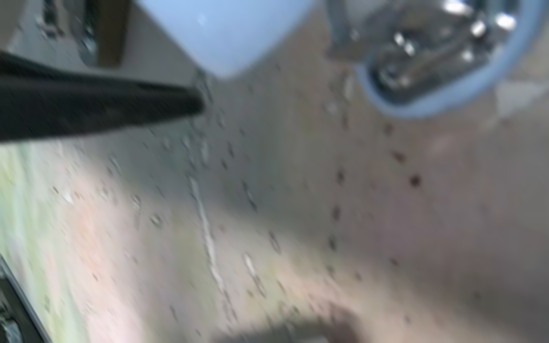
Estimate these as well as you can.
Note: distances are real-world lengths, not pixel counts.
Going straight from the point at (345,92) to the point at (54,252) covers 25 cm.
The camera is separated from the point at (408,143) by 8 cm.
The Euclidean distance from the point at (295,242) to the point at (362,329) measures 2 cm.
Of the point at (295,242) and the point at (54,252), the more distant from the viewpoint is the point at (54,252).
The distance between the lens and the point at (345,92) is 9 cm.
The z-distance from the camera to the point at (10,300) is 41 cm.
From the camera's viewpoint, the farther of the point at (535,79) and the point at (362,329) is the point at (362,329).
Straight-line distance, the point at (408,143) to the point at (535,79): 2 cm.
